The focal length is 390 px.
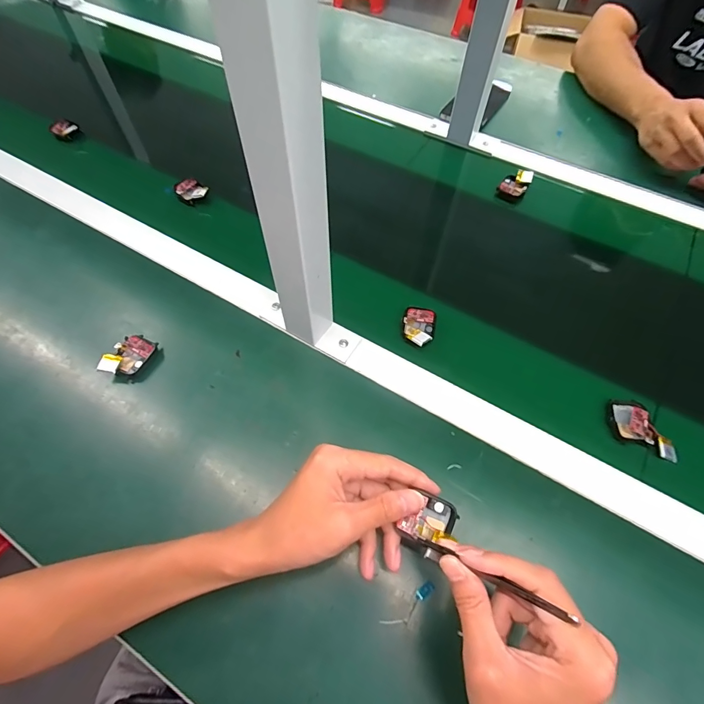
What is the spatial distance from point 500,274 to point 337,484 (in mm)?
755

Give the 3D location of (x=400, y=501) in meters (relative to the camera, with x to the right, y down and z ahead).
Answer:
(0.036, 0.112, 0.293)

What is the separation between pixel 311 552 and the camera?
269mm

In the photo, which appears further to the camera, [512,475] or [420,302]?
[420,302]

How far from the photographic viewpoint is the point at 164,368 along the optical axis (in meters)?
0.431

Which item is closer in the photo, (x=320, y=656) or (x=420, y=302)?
(x=320, y=656)

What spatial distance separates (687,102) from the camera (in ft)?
1.770

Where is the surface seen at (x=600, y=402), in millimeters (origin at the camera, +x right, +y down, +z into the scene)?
(260, 53, 412)

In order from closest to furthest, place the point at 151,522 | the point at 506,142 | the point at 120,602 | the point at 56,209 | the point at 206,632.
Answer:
the point at 120,602
the point at 206,632
the point at 151,522
the point at 56,209
the point at 506,142

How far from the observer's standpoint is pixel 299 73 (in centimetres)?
21.7

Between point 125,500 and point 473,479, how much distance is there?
0.320 m

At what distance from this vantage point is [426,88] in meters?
0.776

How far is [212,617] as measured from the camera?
31.6 centimetres

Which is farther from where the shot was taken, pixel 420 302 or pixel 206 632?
pixel 420 302

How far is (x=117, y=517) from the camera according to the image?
0.350 meters

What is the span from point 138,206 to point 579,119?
72.6 cm

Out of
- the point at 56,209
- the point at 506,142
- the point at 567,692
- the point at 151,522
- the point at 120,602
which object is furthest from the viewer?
the point at 506,142

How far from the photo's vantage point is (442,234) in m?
0.793

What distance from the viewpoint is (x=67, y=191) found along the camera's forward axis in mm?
599

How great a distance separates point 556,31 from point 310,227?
2312 mm

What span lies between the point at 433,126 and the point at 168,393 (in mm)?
580

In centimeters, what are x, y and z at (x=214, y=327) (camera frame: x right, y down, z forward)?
(-15.7, -2.8, 44.9)

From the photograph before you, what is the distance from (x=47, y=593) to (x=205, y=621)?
114 mm
